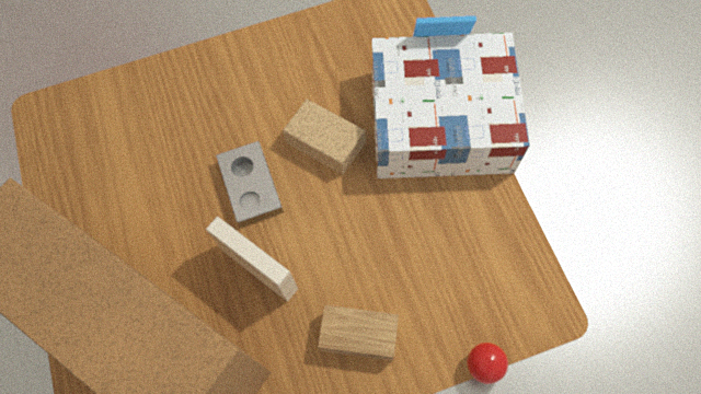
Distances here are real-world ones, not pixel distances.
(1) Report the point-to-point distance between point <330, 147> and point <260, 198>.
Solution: 7 centimetres
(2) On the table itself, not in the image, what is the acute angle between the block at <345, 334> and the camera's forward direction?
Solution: 78°
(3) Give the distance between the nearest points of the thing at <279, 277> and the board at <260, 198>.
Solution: 1 centimetre
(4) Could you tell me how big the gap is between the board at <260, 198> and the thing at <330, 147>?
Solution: 2 centimetres
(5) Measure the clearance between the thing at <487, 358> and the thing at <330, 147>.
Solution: 16 centimetres
